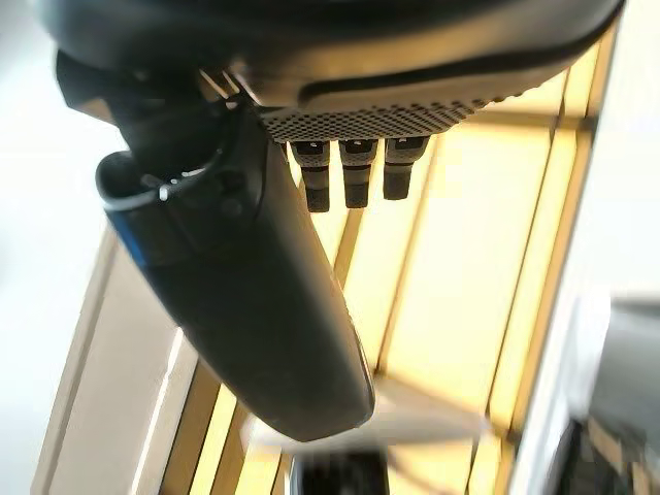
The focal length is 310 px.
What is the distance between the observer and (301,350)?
80 millimetres

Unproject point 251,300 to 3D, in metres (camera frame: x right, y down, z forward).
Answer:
(-0.017, 0.009, 0.068)

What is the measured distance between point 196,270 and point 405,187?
0.12 meters

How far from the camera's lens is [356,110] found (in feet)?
0.21

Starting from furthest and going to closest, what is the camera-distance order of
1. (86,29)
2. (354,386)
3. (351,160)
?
(351,160) → (354,386) → (86,29)

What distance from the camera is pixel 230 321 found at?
7.0cm

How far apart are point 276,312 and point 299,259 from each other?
0.045 ft

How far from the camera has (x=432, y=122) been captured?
7.3cm

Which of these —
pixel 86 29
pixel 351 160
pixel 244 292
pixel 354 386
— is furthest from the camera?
pixel 351 160

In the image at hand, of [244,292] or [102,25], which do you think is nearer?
[102,25]

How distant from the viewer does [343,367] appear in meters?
0.09

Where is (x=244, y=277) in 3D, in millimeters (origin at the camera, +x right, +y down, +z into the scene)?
(-17, 4, 65)

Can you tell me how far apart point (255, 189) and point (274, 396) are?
0.06 metres

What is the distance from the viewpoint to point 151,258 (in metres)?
0.06

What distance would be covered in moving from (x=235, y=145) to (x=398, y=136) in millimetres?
48

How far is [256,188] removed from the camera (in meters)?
0.06

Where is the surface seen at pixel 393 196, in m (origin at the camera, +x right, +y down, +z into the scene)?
(0.032, -0.031, 0.158)

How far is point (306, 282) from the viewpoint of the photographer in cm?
7.2

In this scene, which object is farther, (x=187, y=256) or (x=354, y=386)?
(x=354, y=386)

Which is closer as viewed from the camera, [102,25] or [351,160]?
[102,25]

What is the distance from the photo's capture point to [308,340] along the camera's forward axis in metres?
0.08
